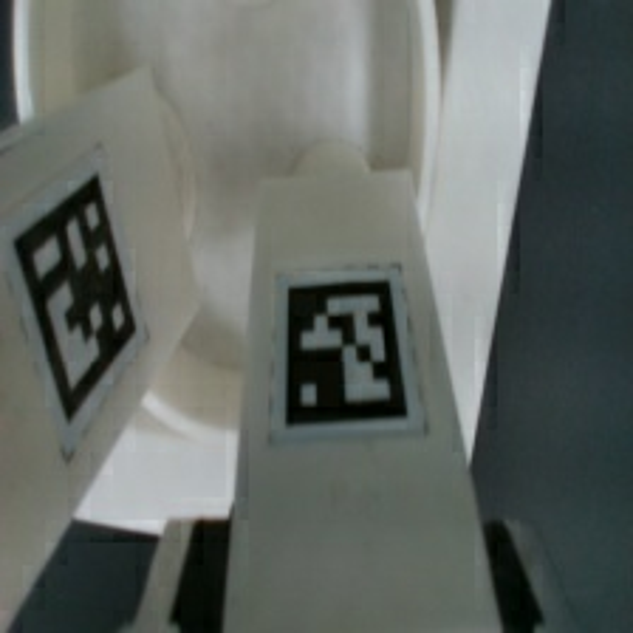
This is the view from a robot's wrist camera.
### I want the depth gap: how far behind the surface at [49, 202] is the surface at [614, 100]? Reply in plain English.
The surface at [614, 100] is farther by 55 millimeters.

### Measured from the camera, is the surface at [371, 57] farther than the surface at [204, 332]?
No

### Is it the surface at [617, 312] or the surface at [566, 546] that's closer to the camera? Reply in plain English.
Pretty sure it's the surface at [617, 312].

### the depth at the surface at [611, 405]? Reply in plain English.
Looks like 156 millimeters.

